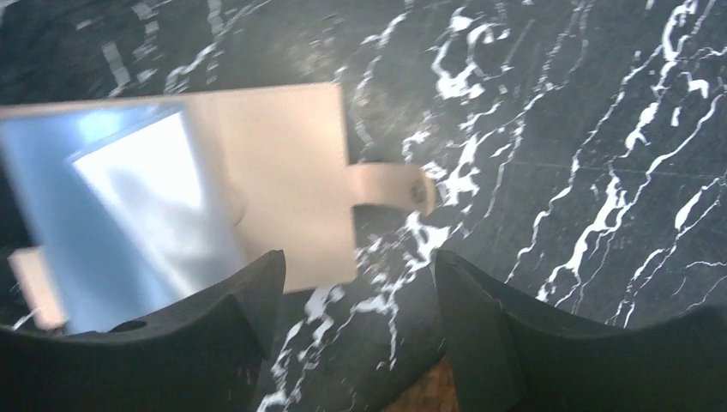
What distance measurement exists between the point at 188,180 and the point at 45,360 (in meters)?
0.120

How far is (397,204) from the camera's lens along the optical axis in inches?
7.86

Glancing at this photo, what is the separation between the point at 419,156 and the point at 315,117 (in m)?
0.058

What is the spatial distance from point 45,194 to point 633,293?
0.330 metres

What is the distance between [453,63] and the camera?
187 mm

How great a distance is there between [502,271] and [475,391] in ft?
0.461

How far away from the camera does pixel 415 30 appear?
0.589ft

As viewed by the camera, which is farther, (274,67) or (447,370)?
(447,370)

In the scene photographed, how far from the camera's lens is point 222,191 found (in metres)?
0.169

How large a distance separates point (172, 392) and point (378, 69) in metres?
0.160

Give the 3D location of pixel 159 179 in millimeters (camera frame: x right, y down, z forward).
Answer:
(-81, -12, 145)

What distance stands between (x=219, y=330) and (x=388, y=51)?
149 mm

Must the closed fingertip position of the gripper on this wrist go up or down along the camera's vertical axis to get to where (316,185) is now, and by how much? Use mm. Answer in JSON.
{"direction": "up", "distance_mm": 30}

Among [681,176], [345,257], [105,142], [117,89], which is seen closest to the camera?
[105,142]

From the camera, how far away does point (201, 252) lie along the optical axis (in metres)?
0.165

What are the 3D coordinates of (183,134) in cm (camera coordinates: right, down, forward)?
(-7.4, -3.1, 15.2)

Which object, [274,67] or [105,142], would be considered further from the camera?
[274,67]

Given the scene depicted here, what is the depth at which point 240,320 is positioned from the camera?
9.6cm

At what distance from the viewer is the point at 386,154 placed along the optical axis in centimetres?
19.4

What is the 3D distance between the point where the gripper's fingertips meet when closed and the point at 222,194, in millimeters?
65

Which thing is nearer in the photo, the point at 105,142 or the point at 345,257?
the point at 105,142

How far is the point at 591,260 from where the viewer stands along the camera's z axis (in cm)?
23.7

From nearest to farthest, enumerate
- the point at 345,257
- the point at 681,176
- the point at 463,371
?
1. the point at 463,371
2. the point at 345,257
3. the point at 681,176

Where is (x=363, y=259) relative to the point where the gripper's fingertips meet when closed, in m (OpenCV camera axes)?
(0.007, 0.010, 0.059)

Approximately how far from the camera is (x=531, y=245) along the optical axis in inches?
8.86

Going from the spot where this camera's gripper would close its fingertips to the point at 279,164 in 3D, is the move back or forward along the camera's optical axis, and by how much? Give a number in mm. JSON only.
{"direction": "forward", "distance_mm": 36}

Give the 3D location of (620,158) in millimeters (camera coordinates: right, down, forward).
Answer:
(153, -31, 220)
